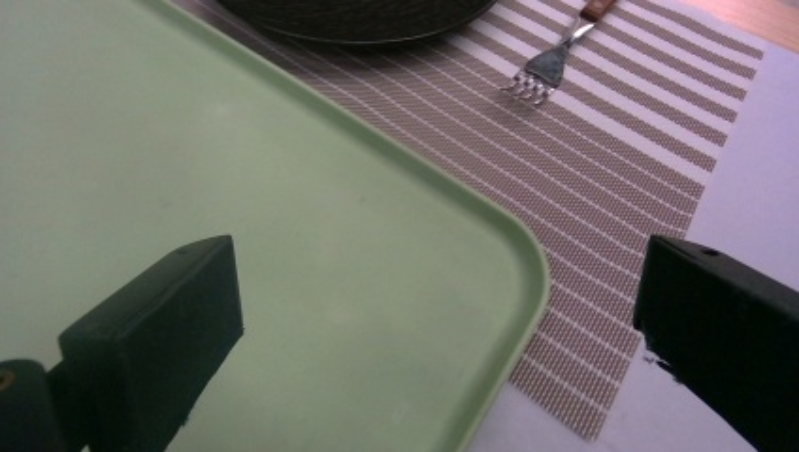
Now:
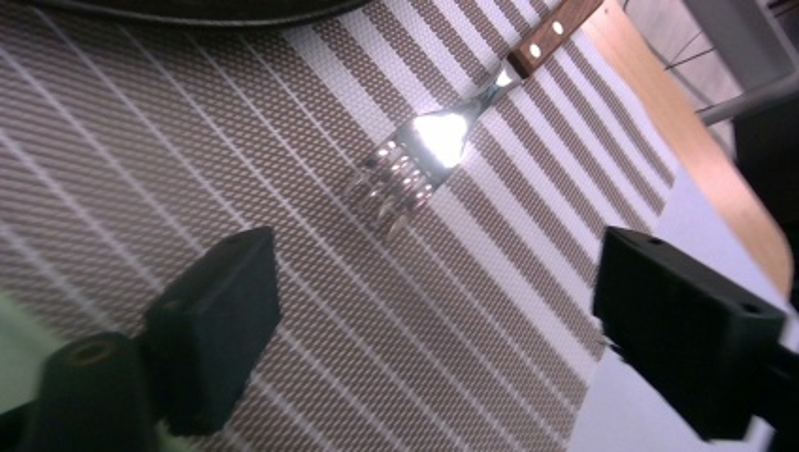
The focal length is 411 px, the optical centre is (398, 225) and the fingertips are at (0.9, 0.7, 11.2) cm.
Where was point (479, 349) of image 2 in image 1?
[604, 165]
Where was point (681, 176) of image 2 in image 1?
[772, 50]
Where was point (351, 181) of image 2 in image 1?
[502, 96]
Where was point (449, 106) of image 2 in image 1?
[546, 51]
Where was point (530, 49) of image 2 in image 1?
[594, 5]
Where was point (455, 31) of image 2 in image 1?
[542, 14]
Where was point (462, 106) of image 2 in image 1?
[555, 49]
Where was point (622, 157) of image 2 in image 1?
[700, 50]
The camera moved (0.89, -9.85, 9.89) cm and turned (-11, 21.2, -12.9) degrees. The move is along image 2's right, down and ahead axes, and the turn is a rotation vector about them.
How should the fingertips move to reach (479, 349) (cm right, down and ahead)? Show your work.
In image 1: (604, 165)
Lens distortion: small
Without the rotation = (604, 165) rotated by (11, -21.2, 12.9) degrees = (457, 121)
Parallax in y = 121 - 349 = -228 px
Pixels from centre = 121 - 225 = -104 px
Depth = (focal length × move down - pixels from centre × move ahead) / parallax = (411 × (-9.85) - (-104) × 9.89) / (-228) = (-4048.35 - (-1028.56)) / (-228) = -3019.79 / (-228) = 13.2 cm
Right of the camera = (x - centre x) × depth / focal length = (479 - 398) × 13.2 / 411 = 2.6 cm
Down from the camera = (y - centre y) × depth / focal length = (349 - 225) × 13.2 / 411 = 4.0 cm
Offset = (right, down, depth) - fingertips = (2.6, 4.0, 13.2) - (0.9, 0.7, 11.2) = (1.7, 3.3, 2.0) cm
If I closed now, would that point be between the fingertips? no
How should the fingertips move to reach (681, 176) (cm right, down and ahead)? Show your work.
In image 1: (772, 50)
Lens distortion: small
Without the rotation = (772, 50) rotated by (11, -21.2, 12.9) degrees = (603, 64)
Parallax in y = 64 - 176 = -112 px
Pixels from centre = 64 - 225 = -161 px
Depth = (focal length × move down - pixels from centre × move ahead) / parallax = (411 × (-9.85) - (-161) × 9.89) / (-112) = (-4048.35 - (-1592.29)) / (-112) = -2456.06 / (-112) = 21.9 cm
Right of the camera ≈ 15.2 cm
Down from the camera ≈ -2.7 cm
Offset = (right, down, depth) - fingertips = (15.2, -2.7, 21.9) - (0.9, 0.7, 11.2) = (14.3, -3.4, 10.7) cm
If I closed now, would that point be between the fingertips? no
